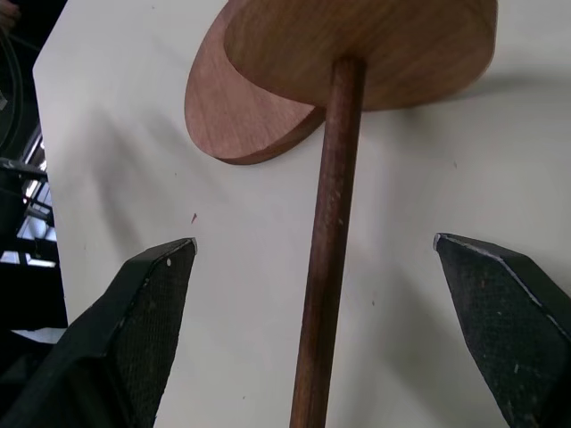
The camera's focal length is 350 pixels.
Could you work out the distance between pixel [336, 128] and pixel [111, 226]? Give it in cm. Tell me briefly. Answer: About 22cm.
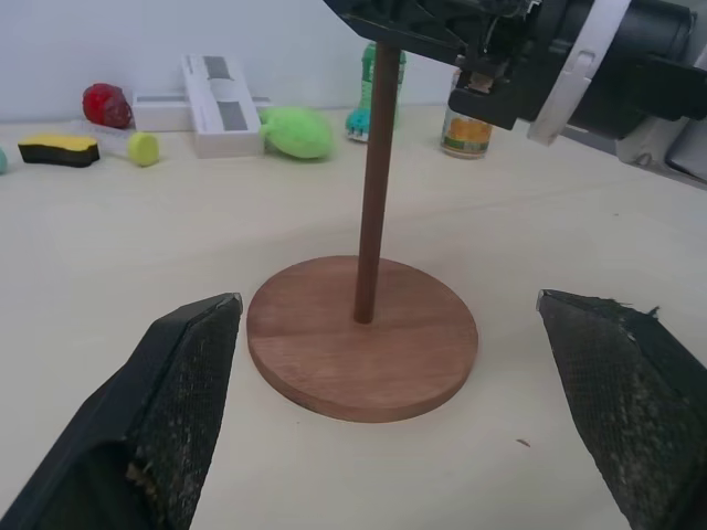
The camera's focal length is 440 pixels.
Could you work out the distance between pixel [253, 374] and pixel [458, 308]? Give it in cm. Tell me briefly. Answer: About 13cm.
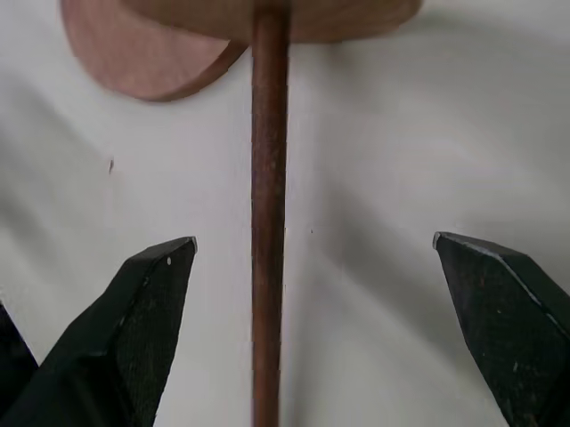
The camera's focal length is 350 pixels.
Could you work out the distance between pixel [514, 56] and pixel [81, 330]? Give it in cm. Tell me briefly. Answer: About 14cm.
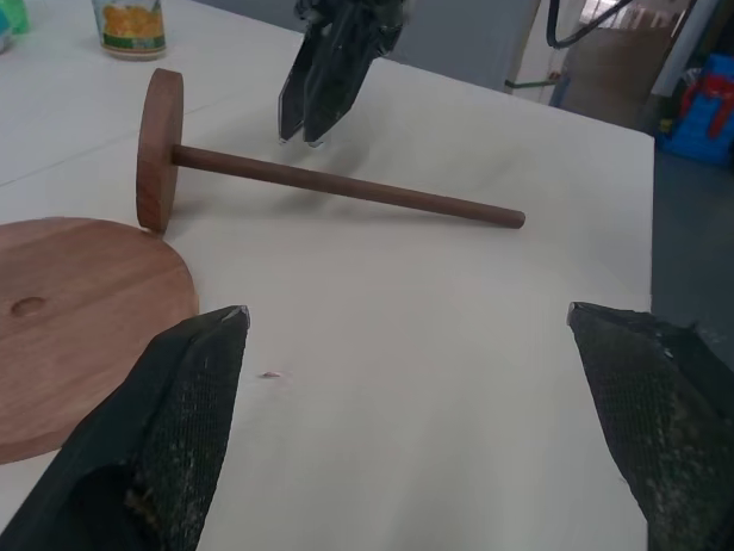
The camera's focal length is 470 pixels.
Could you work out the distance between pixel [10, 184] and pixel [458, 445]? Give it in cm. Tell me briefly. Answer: About 30cm.
